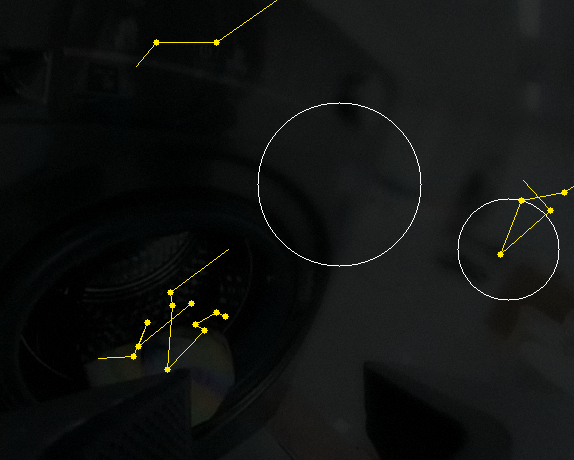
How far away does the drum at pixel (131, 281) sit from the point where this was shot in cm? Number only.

63.5

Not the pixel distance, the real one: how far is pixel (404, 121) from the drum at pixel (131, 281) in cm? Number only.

595.4

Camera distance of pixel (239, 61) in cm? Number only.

17.3

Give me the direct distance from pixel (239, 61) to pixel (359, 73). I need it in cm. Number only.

15.8

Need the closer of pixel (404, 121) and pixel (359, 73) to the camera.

pixel (359, 73)

